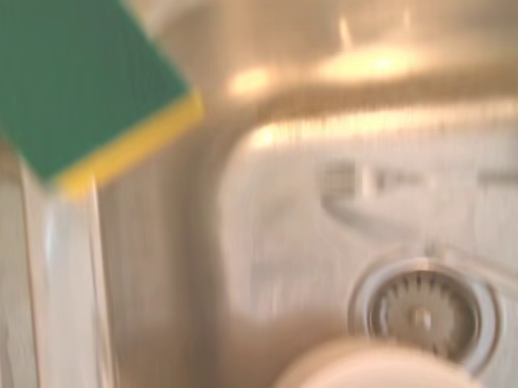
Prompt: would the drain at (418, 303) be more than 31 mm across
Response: Yep

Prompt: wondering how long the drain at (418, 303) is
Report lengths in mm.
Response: 107 mm

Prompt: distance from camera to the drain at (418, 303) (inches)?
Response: 14.5 in

